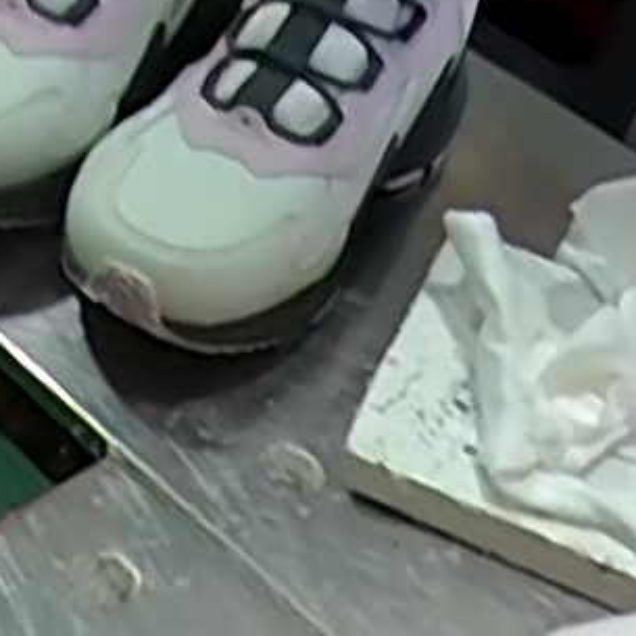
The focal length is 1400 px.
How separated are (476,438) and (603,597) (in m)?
0.058

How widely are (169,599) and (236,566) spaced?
23mm

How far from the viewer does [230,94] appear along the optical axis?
44.5 centimetres

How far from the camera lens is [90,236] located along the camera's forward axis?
16.54 inches

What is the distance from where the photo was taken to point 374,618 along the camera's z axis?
39.3 centimetres

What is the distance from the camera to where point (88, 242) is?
420 millimetres

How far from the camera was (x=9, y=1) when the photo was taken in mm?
463

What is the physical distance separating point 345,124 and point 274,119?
23mm

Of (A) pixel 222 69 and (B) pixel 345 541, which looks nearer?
(B) pixel 345 541

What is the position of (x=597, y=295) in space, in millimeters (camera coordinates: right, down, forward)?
(95, -8, 486)

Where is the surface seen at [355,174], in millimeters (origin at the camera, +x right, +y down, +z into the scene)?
(12, -46, 449)

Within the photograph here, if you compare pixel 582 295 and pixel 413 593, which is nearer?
pixel 413 593

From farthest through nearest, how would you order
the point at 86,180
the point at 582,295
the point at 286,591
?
1. the point at 582,295
2. the point at 86,180
3. the point at 286,591

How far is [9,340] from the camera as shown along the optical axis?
17.48 inches

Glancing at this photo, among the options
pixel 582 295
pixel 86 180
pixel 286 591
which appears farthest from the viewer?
pixel 582 295

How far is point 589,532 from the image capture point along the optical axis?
40.7 cm

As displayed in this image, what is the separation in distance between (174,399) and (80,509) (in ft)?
0.179

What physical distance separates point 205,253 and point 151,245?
0.016 m

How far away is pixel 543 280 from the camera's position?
0.489m

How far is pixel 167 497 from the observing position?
40.8 centimetres

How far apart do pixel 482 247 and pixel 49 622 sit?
6.95 inches

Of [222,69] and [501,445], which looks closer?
[501,445]

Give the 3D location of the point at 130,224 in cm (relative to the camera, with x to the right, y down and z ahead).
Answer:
(-5.6, -2.8, 41.2)
